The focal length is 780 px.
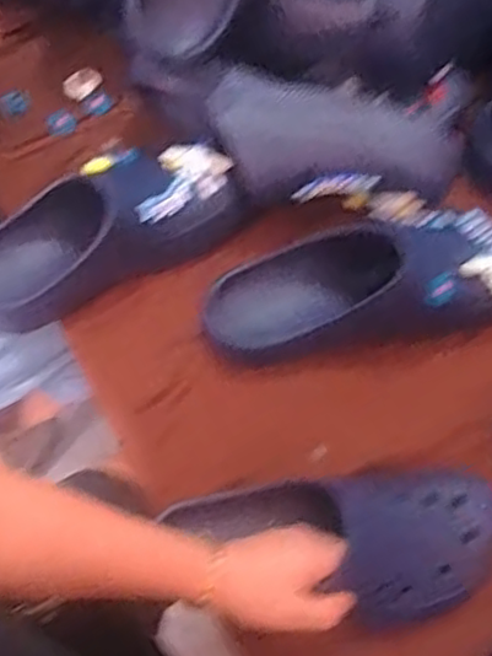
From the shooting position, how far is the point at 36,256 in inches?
26.55

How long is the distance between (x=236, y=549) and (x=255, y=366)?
0.20 meters

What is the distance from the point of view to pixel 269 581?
0.52 metres

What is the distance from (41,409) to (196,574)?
542 millimetres

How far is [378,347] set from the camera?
2.351 feet

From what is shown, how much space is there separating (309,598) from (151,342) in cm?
26.8

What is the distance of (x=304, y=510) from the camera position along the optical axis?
1.847ft

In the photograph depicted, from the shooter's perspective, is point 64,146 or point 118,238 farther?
point 64,146

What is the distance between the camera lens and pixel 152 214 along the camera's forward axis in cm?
65.7

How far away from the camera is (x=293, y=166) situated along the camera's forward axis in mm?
683

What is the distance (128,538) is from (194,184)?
329mm

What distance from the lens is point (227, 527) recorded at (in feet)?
1.83

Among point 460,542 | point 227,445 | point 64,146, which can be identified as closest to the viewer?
point 460,542

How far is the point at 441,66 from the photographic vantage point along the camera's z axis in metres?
0.76

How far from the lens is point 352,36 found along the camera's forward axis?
0.70 metres

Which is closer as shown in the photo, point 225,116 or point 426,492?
point 426,492

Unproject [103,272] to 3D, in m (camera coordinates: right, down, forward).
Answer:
(-0.124, -0.047, 0.670)

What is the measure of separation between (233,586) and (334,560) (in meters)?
0.07

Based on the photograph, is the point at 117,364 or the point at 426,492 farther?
the point at 117,364

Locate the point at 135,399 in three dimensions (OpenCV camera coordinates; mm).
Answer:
(-96, 63, 667)

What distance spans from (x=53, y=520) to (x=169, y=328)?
10.51 inches

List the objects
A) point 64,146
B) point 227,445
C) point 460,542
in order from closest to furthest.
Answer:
point 460,542
point 227,445
point 64,146

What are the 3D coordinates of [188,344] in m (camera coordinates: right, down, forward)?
(-0.052, 0.016, 0.687)
